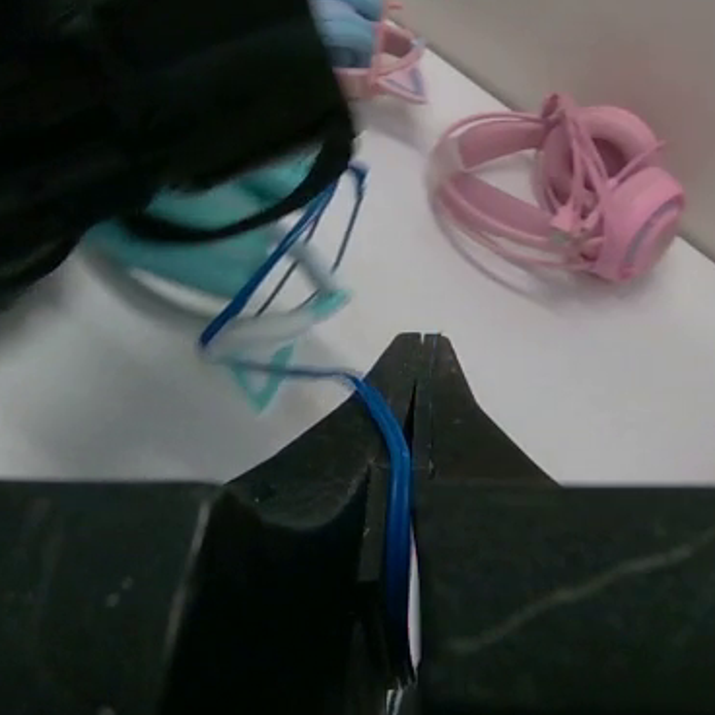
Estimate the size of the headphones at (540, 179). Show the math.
Real size ≈ 21.0 cm
Opposite edges: (431, 160), (682, 205)
Size in pixels = √((682 - 431)² + (205 - 160)²) = 255 px
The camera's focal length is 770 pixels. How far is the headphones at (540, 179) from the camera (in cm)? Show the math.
Distance from the camera = focal length · real size / size in pixels = 770 · 21.0 / 255 = 63.4 cm
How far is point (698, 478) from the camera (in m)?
0.579
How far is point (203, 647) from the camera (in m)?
0.033
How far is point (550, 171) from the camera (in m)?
0.698
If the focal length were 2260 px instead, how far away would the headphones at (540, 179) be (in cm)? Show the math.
Distance from the camera = focal length · real size / size in pixels = 2260 · 21.0 / 255 = 186.1 cm
